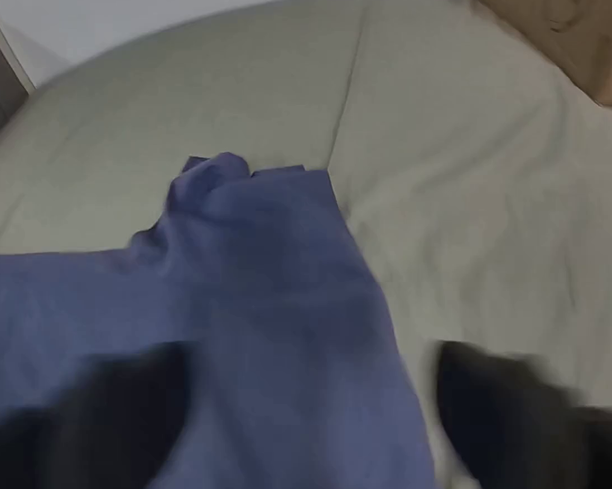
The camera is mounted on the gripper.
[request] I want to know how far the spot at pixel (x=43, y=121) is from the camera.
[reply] Close to 53.2 centimeters.
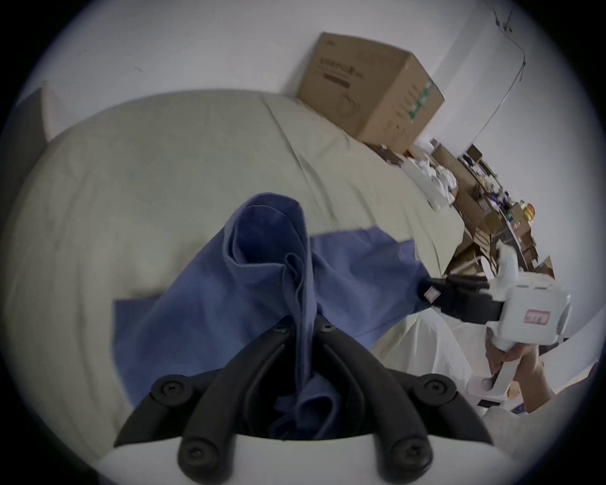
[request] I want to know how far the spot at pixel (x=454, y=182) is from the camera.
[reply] Close to 93.9 centimeters.
